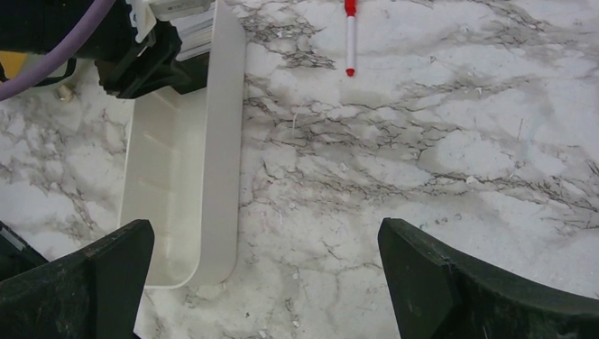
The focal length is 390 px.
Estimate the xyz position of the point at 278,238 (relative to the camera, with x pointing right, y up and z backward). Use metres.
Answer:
(-0.023, -0.074, -0.416)

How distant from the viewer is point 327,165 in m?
0.420

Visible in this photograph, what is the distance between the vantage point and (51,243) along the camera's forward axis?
0.520 meters

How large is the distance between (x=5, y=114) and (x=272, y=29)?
0.483 m

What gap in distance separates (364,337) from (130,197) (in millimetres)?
274

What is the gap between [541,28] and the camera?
0.385 meters

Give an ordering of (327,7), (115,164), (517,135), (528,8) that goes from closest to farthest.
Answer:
(517,135) → (528,8) → (327,7) → (115,164)

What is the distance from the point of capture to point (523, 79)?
14.89 inches

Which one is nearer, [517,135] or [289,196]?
[517,135]

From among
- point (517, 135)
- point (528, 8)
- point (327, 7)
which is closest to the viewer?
point (517, 135)

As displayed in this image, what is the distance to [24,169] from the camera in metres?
0.578

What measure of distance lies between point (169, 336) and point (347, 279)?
0.214m

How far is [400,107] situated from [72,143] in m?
0.462

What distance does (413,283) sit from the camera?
11.5cm

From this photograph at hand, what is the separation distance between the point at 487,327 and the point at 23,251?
62.7 centimetres

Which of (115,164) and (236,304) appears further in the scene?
(115,164)

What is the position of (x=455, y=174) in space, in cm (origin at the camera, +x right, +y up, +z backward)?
(14.7, -0.5, -37.5)

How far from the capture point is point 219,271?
395 millimetres

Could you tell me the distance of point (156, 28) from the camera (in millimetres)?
309

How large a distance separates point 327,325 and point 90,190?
0.366 meters

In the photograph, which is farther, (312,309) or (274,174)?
(274,174)

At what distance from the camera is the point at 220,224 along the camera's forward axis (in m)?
0.396

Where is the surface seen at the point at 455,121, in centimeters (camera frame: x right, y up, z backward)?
(15.2, 4.7, -38.8)
